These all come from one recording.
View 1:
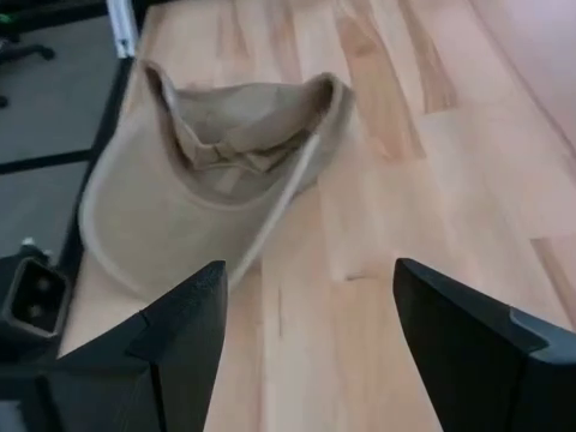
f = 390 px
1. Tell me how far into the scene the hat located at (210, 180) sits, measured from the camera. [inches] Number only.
13
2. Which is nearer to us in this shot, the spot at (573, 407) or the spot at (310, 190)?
spot at (573, 407)
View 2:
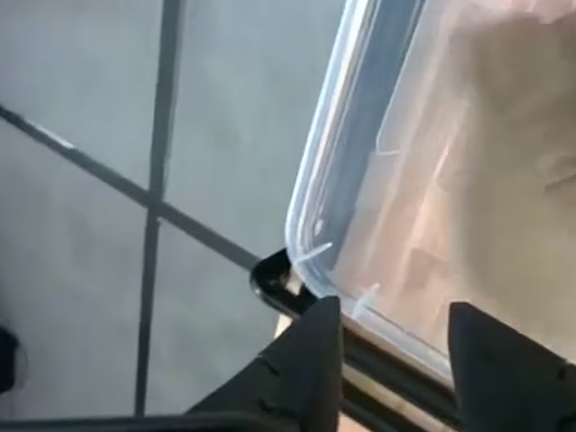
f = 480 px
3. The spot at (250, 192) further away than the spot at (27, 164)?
no
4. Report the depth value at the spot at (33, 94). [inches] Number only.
82
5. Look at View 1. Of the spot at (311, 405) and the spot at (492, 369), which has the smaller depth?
spot at (492, 369)
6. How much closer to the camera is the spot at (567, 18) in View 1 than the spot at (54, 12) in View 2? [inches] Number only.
59
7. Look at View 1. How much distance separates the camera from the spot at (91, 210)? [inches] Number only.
11
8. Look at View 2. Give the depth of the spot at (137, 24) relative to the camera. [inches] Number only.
65
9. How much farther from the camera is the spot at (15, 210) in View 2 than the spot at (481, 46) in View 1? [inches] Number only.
82
